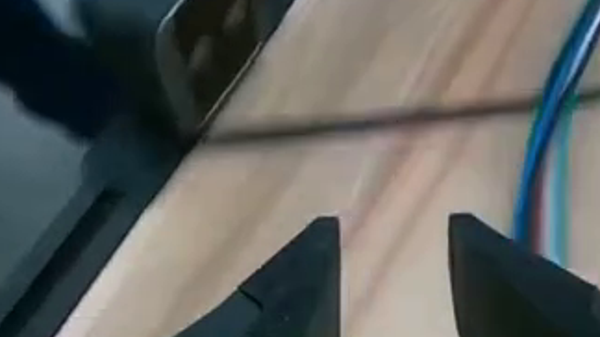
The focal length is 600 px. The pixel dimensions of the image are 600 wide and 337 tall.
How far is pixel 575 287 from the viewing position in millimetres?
75

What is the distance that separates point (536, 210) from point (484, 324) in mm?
95

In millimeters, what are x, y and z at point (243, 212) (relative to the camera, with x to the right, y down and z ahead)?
(-15, 12, 170)

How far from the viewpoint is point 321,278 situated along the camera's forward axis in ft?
0.257

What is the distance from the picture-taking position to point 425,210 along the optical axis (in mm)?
171

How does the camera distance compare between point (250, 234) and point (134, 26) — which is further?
point (250, 234)

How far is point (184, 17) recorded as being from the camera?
142 millimetres

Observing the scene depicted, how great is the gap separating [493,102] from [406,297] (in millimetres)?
71

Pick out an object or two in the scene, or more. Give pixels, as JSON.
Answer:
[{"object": "cables", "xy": [578, 71]}]

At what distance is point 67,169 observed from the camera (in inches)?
38.16

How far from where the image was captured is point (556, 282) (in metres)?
0.077

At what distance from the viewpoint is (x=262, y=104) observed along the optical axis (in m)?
0.187

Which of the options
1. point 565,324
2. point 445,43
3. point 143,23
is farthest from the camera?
point 445,43

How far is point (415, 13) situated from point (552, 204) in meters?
0.081

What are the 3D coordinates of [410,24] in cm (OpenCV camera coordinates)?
(3.9, -5.0, 20.4)

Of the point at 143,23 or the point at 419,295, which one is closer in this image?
the point at 143,23

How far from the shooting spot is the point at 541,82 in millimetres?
193

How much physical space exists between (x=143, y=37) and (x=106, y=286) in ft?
0.216
